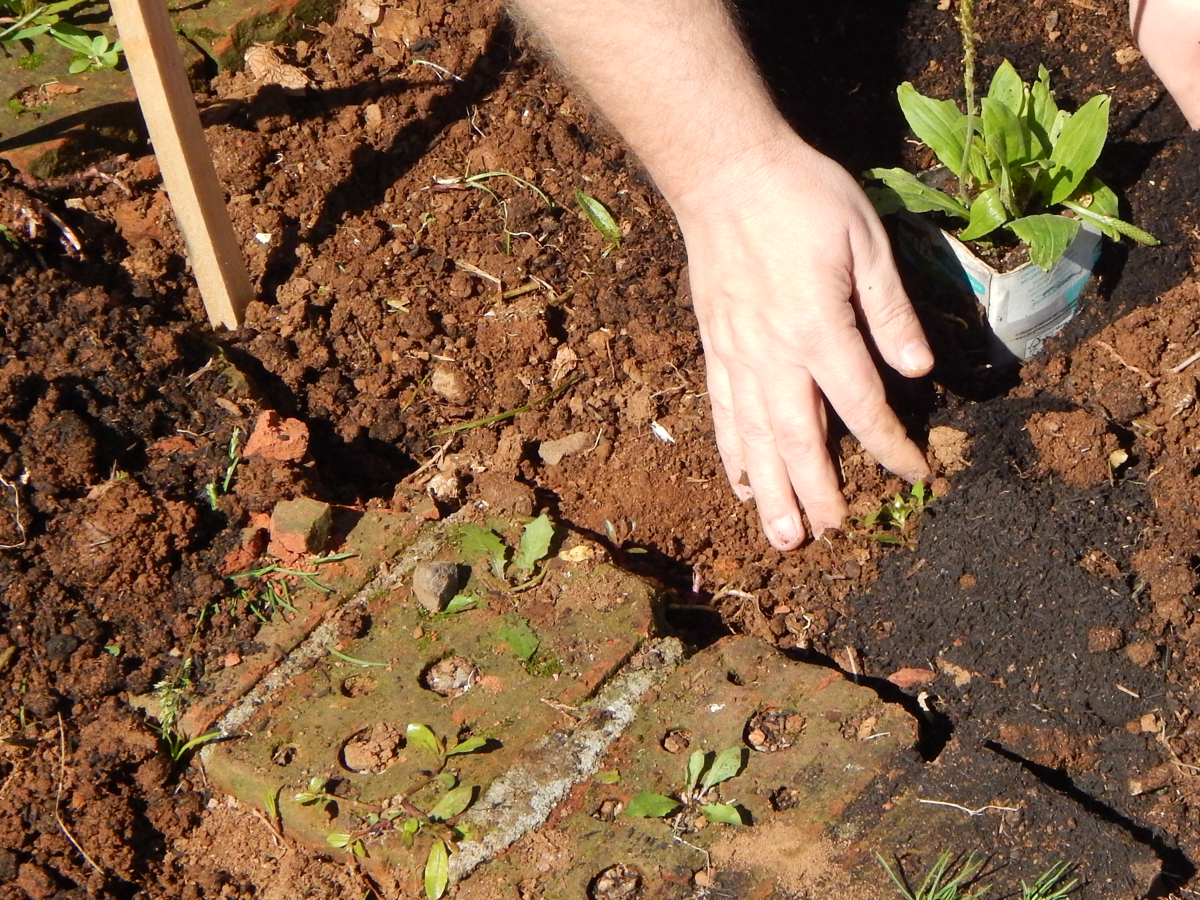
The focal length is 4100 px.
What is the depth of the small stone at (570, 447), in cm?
199.6
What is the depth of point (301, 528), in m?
1.907
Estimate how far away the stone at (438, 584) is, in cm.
189.1
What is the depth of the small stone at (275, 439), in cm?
196.6
